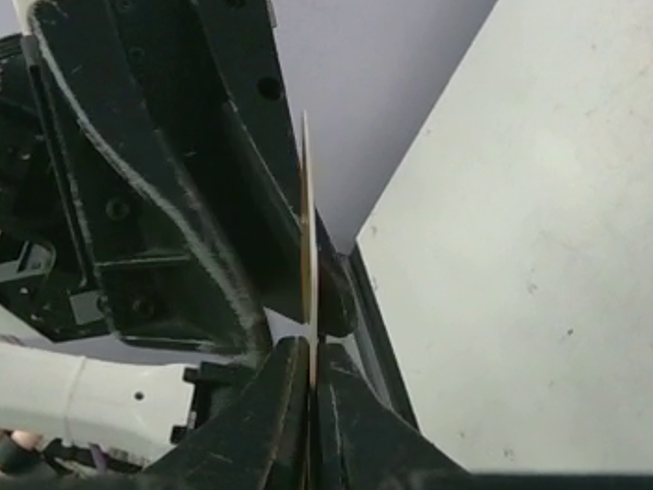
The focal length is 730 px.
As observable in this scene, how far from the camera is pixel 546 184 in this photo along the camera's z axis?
1.617 ft

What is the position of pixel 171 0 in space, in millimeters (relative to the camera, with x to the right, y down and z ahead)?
(-47, -74, 222)

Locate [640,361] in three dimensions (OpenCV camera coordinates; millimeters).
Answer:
(158, 58, 365)

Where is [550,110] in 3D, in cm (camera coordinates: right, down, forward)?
(16.0, -9.6, 52.3)

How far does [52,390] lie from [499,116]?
39.3 cm

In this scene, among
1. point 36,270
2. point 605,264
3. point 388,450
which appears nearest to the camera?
point 388,450

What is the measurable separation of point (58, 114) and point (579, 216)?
0.337 metres

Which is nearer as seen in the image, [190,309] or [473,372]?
[190,309]

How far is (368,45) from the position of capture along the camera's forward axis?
72.1cm

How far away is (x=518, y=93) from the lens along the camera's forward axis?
569 mm

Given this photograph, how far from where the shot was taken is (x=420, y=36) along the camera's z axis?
72.1 centimetres

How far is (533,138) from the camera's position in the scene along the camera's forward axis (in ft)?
1.729

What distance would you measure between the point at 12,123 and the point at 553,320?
1.034 feet

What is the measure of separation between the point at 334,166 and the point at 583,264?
1.278 ft

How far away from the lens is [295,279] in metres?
0.191

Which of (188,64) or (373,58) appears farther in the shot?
(373,58)

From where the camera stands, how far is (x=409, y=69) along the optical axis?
737 mm

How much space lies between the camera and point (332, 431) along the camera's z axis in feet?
0.308

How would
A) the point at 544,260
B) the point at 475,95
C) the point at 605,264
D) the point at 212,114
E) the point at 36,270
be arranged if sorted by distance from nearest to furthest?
the point at 212,114, the point at 36,270, the point at 605,264, the point at 544,260, the point at 475,95

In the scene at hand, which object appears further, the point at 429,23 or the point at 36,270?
the point at 429,23

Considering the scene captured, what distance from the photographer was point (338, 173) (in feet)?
2.574

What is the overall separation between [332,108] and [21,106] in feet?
1.631

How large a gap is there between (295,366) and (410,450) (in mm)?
39
